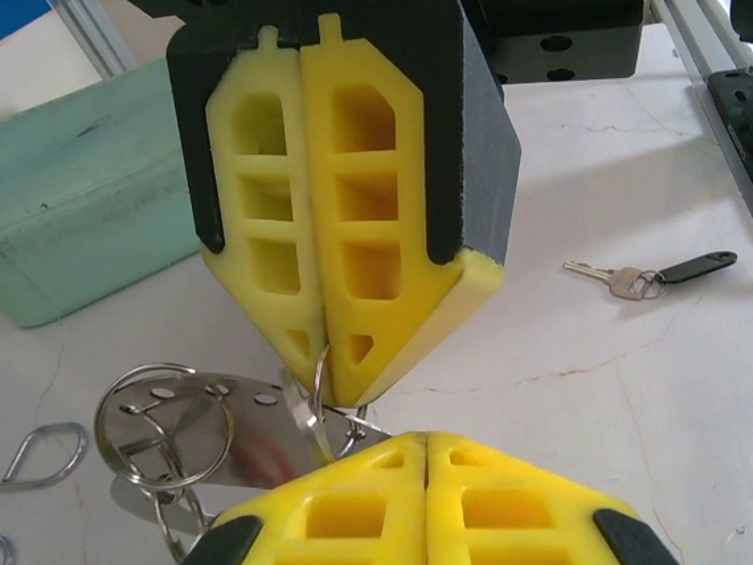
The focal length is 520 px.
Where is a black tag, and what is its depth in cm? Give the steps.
Pixel: (707, 263)
Endpoints: (657, 281), (735, 254)
Size in the image = sqrt((735 - 657)^2 + (281 - 254)^2) = 83 px
True size ≈ 4.8 cm
Distance from the camera = focal length * true size / size in the image = 520 * 4.8 / 83 = 30.1 cm
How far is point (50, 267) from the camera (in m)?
0.386
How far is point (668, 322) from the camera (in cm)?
28.9
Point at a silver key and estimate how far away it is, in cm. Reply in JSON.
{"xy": [622, 281], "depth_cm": 31.6}
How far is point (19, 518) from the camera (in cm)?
29.3
